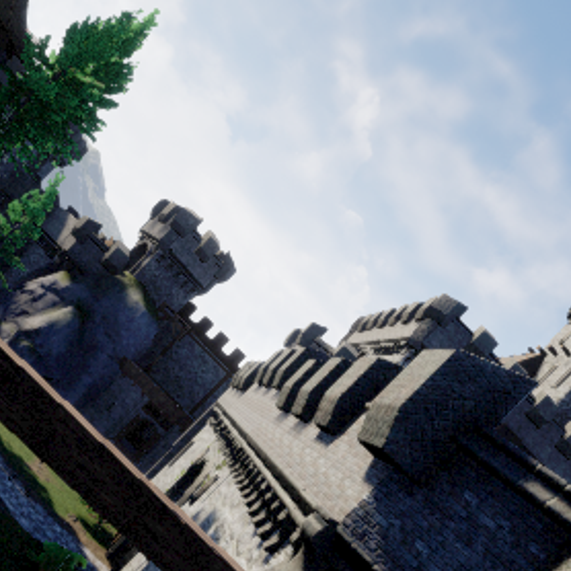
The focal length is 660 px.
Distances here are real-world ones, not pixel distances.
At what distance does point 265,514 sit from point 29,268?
154 feet

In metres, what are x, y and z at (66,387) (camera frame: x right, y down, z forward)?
(-15.70, 7.45, 45.26)

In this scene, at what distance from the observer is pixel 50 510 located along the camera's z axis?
26.5m

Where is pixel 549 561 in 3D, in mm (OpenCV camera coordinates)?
(3326, 3535, 8106)

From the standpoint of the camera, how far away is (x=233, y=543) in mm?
14339

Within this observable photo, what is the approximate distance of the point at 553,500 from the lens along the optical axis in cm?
843

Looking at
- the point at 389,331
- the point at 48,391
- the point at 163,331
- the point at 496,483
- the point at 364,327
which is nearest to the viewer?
the point at 48,391

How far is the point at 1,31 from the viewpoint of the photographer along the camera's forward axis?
1254 inches

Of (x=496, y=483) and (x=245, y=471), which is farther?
(x=245, y=471)

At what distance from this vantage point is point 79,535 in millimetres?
26721

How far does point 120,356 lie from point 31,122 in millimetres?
20561

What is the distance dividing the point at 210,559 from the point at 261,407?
65.9ft

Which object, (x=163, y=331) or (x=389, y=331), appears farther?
(x=163, y=331)

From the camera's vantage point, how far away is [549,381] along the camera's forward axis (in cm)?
5457

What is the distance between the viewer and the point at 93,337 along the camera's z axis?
47.3 metres

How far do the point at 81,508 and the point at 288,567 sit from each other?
78.3ft

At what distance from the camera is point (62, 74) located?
34.8m

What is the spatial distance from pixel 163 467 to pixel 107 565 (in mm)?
13629

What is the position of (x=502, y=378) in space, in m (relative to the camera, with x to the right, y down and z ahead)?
(3.08, 1.43, 9.66)

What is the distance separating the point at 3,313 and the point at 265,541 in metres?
38.7

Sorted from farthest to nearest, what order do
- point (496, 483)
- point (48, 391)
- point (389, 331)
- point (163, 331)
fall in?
1. point (163, 331)
2. point (389, 331)
3. point (496, 483)
4. point (48, 391)

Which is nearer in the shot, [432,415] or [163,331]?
[432,415]

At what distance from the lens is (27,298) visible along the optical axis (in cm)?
4699
